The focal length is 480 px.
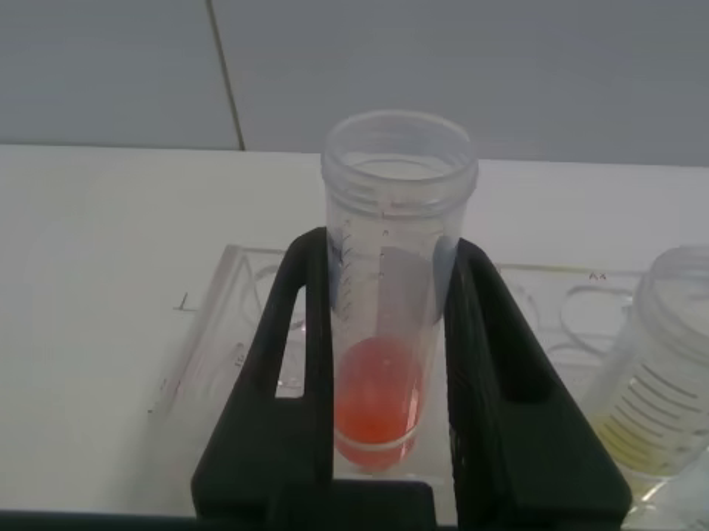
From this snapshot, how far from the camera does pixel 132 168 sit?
14.23 inches

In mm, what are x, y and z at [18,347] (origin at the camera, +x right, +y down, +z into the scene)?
(-176, 43, 245)

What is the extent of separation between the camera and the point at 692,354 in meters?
0.098

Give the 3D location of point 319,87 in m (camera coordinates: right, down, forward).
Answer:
(-0.023, -0.119, 0.323)

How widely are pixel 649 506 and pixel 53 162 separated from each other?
43.3cm

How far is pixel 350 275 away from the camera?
0.114 metres

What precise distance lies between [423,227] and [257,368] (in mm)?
46

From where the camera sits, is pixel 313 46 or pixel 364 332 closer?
pixel 364 332

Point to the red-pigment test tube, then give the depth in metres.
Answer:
(392,295), 0.114 metres

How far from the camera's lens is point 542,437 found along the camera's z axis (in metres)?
0.074

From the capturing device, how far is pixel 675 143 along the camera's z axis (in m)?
0.323

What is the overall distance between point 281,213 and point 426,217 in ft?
0.738

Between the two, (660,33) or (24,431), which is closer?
(24,431)

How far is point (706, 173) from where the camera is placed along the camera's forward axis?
33.3 cm

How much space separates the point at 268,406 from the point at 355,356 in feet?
0.148

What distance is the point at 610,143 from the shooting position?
1.076 feet

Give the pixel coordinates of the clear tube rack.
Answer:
(223, 319)

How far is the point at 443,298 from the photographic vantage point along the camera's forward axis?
0.385ft

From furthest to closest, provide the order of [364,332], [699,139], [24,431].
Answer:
[699,139] > [24,431] > [364,332]
